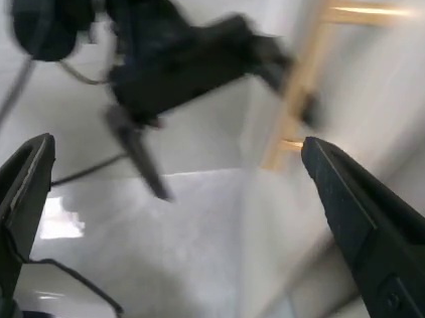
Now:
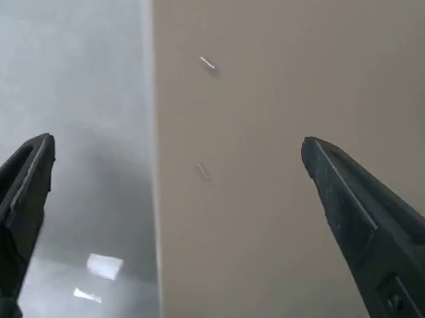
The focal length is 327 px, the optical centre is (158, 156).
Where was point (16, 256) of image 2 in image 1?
on the gripper
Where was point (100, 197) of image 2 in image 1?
[9, 112]
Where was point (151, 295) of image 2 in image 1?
[86, 193]
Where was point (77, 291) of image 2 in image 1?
hidden
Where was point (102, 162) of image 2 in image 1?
out of view
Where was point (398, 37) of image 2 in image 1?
out of view
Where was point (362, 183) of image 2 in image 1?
on the gripper
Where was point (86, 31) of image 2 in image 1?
out of view
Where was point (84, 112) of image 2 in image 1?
out of view
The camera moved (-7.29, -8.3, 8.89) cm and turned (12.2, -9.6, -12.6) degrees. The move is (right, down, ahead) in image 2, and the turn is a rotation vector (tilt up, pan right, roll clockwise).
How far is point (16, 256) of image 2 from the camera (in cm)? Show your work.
Same point in image 1: it moves with the camera, so can't triangulate
Depth ≈ 9.1 cm
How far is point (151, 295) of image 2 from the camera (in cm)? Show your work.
Same point in image 1: (86, 193)
Lens distortion: small
Corrected for the turn = (86, 193) rotated by (-12.2, 9.6, 12.6) degrees = (126, 253)
Parallax in y = 253 − 295 = -42 px
Pixels from centre = 253 − 156 = 97 px
Depth = (focal length × move down − pixels from centre × move ahead) / parallax = (327 × (-8.3) − 97 × 8.89) / (-42) = (-2714.1 − 862.33) / (-42) = -3576.43 / (-42) = 85.2 cm
